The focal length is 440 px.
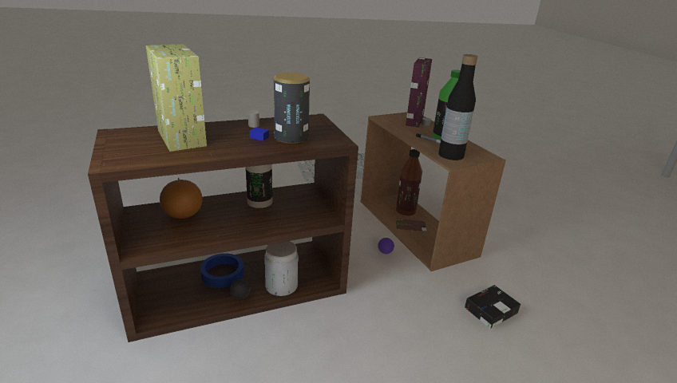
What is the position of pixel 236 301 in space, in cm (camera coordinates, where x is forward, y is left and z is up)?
(95.1, 22.0, -23.7)

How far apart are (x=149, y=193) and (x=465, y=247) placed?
955 millimetres

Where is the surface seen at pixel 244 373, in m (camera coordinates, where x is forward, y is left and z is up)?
(0.811, 0.173, -0.335)

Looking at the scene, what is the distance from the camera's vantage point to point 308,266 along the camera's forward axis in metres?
1.068

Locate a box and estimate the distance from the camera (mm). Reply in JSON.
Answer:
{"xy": [418, 92], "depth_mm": 1160}

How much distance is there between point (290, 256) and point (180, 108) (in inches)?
14.53

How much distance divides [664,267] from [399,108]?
4.544ft

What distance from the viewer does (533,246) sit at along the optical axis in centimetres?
122.8

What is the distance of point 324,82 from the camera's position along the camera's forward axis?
2.653 metres

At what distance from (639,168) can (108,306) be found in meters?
1.916

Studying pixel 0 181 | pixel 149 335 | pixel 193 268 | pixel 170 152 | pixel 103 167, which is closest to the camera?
pixel 103 167

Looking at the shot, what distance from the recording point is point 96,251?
1100mm

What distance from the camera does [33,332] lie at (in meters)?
0.867

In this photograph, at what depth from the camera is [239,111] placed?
82.76 inches

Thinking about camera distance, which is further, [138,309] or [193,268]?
[193,268]

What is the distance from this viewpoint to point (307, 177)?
1526mm

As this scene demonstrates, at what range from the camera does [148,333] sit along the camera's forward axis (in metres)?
0.866

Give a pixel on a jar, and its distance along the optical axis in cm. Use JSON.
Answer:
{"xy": [281, 268], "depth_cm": 92.8}

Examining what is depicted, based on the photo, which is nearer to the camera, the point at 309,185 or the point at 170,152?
the point at 170,152
